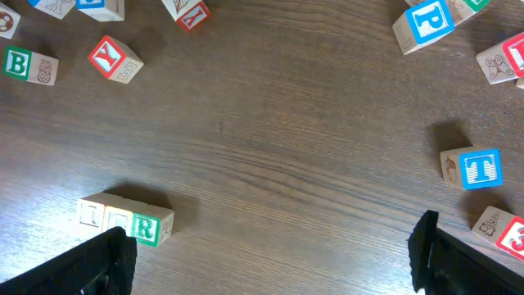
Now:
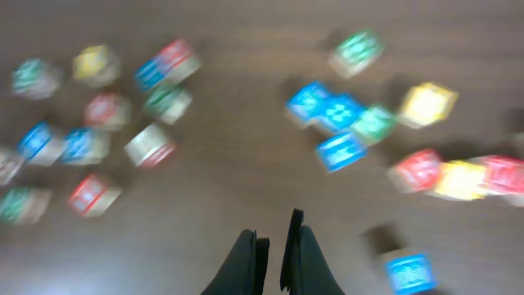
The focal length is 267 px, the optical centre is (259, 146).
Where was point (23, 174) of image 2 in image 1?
[28, 30]
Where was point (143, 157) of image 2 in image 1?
[179, 11]
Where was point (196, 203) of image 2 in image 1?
[237, 78]
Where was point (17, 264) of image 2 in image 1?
[37, 131]
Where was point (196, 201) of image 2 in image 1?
[237, 76]
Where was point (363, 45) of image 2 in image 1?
out of view
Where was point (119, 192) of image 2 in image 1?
[145, 59]
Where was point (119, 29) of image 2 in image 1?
out of view
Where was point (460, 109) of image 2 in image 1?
out of view
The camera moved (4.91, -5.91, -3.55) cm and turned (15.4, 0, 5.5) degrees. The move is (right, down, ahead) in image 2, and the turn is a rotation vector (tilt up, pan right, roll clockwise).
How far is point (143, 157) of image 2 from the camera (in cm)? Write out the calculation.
Match in image 1: (179, 11)
Lens distortion: small
With the camera's turn undone = (179, 11) rotated by (-15.4, 0, -5.5) degrees = (178, 99)
Parallax in y = 99 - 157 = -58 px
Pixels from centre = 99 - 146 = -47 px
Depth = (focal length · move down - pixels from centre · move ahead) / parallax = (267 · (-5.91) - (-47) · (-3.55)) / (-58) = (-1577.97 - 166.85) / (-58) = -1744.82 / (-58) = 30.1 cm
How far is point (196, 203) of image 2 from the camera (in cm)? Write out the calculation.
Match in image 1: (237, 78)
Lens distortion: small
With the camera's turn undone = (237, 78) rotated by (-15.4, 0, -5.5) degrees = (235, 153)
Parallax in y = 153 - 203 = -50 px
Pixels from centre = 153 - 146 = 7 px
Depth = (focal length · move down - pixels from centre · move ahead) / parallax = (267 · (-5.91) - 7 · (-3.55)) / (-50) = (-1577.97 - (-24.85)) / (-50) = -1553.12 / (-50) = 31.1 cm
